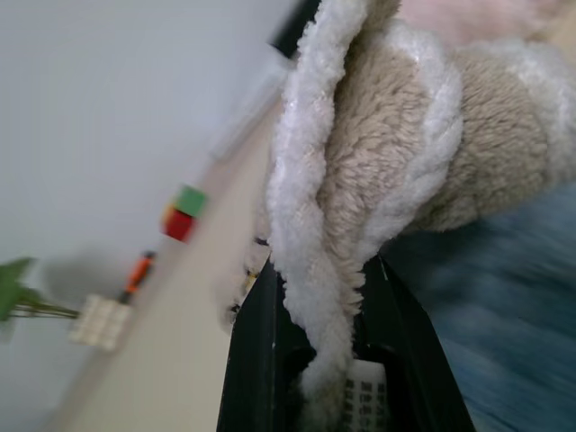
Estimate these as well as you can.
The distance from the camera to the point at (296,104) is 0.060m.
The point at (318,230) sits 0.061m from the camera.
From the camera's viewpoint, the closer of the point at (427,341) and the point at (539,32) is the point at (427,341).
The camera sees the point at (254,138) at a depth of 0.552m.
The camera is separated from the point at (368,302) by 0.064m.
The distance from the point at (539,32) to the point at (296,104) is 0.187m.
